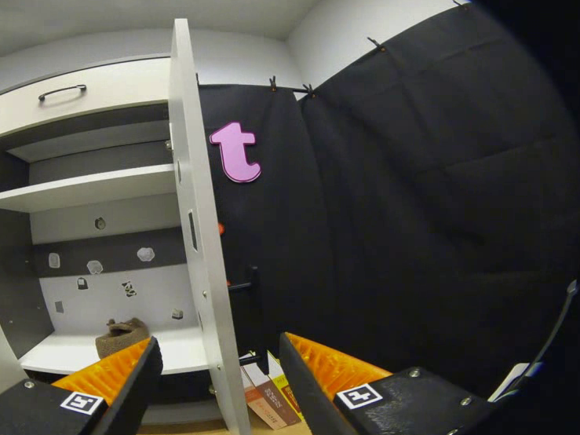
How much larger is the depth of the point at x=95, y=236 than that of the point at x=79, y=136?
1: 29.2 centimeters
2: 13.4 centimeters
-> 2
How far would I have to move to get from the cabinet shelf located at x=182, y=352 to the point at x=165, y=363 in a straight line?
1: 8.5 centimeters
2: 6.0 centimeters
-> 2
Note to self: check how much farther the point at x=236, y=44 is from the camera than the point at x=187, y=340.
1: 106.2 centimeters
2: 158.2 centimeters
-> 1
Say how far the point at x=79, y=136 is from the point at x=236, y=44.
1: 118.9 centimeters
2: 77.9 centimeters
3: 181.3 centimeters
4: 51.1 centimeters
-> 3
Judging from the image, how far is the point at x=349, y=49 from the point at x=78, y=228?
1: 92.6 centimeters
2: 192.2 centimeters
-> 2
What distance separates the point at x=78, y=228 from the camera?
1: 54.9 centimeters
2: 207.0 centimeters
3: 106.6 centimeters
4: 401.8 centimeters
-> 1
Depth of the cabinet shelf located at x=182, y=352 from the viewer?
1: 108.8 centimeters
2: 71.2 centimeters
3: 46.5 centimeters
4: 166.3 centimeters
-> 3
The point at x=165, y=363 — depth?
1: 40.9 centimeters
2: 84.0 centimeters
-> 1
